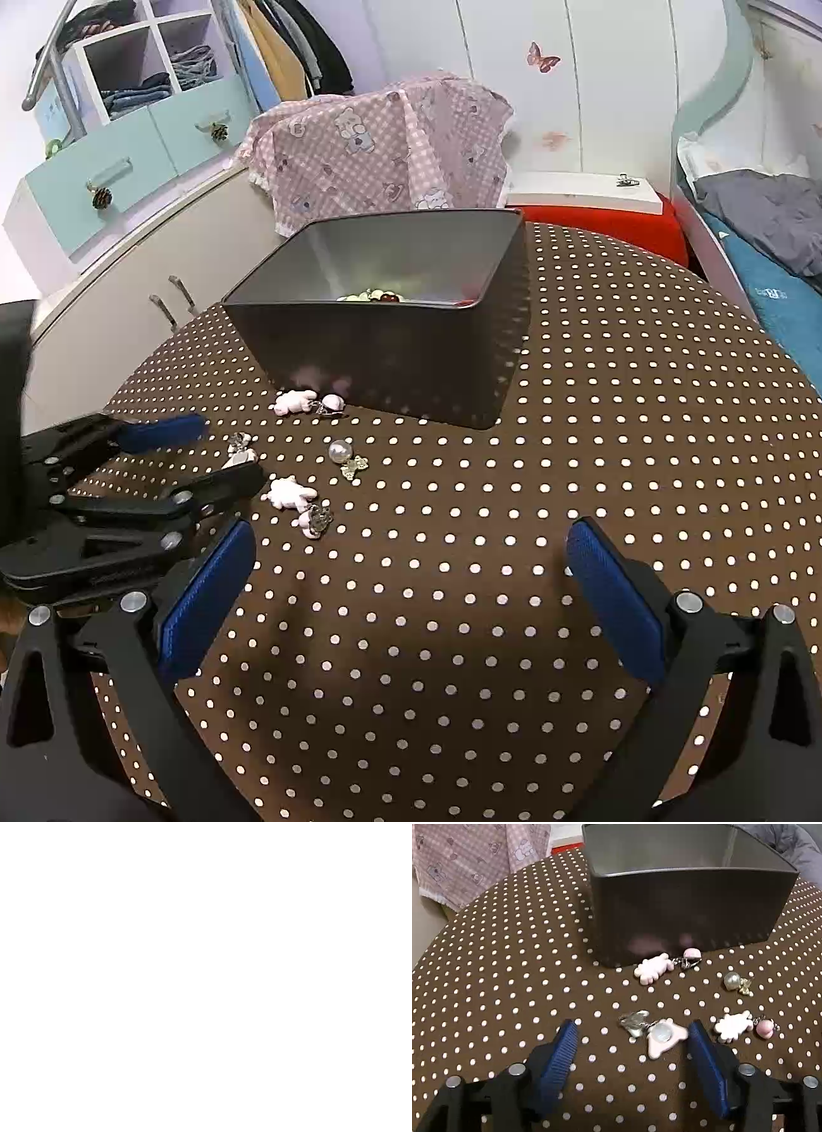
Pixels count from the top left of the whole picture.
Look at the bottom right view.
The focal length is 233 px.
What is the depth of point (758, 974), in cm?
15.1
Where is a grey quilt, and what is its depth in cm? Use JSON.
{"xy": [818, 858], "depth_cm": 60.0}
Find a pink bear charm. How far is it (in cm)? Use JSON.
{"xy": [654, 968], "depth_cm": 14.4}
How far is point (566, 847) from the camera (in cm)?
113.3
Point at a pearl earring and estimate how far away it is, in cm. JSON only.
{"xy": [732, 980], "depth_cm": 13.8}
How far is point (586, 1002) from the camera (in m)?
0.135
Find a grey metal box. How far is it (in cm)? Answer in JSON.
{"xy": [687, 915], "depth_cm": 13.1}
